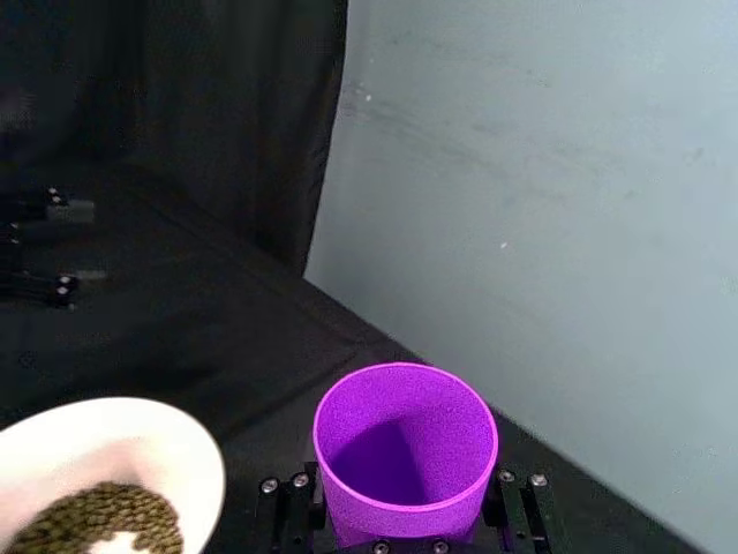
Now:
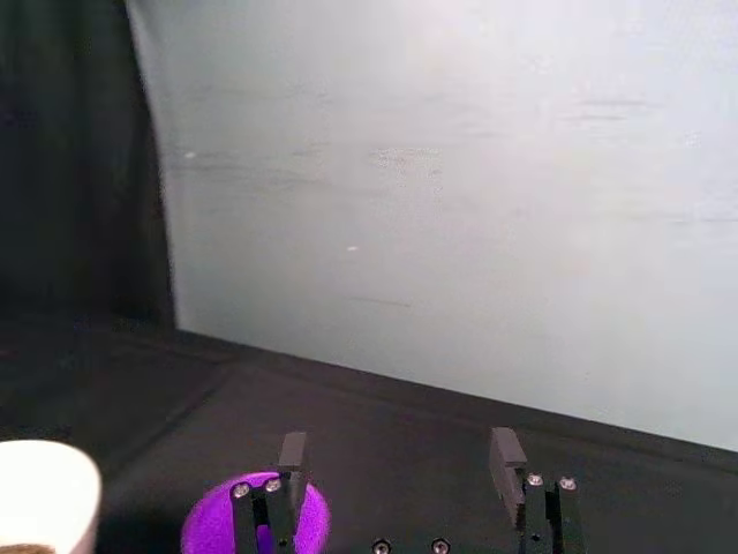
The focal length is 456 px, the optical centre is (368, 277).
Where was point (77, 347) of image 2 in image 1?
[225, 277]
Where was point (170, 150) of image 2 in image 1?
[349, 88]
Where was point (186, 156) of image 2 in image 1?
[364, 98]
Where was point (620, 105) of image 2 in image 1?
out of view
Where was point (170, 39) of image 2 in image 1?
out of view
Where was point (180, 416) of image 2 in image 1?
[299, 389]
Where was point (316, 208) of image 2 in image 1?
[480, 191]
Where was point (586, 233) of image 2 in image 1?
out of view
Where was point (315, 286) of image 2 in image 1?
[451, 268]
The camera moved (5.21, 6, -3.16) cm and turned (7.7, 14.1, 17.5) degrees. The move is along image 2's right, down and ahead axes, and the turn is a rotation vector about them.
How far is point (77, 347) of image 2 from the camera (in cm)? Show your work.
In image 1: (225, 277)
Lens distortion: small
With the camera's turn undone = (225, 277) rotated by (-7.7, -14.1, -17.5) degrees = (104, 409)
Parallax in y = 409 - 347 = 62 px
Pixels from centre = 409 - 277 = 132 px
Depth = (focal length * move down - pixels from centre * move ahead) / parallax = (456 * 6 - 132 * (-3.16)) / 62 = (2736 - (-417.12)) / 62 = 3153.12 / 62 = 50.9 cm
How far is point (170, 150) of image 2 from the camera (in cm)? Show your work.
In image 1: (349, 88)
Lens distortion: small
With the camera's turn undone = (349, 88) rotated by (-7.7, -14.1, -17.5) degrees = (190, 179)
Parallax in y = 179 - 150 = 29 px
Pixels from centre = 179 - 277 = -98 px
Depth = (focal length * move down - pixels from centre * move ahead) / parallax = (456 * 6 - (-98) * (-3.16)) / 29 = (2736 - 309.68) / 29 = 2426.32 / 29 = 83.7 cm
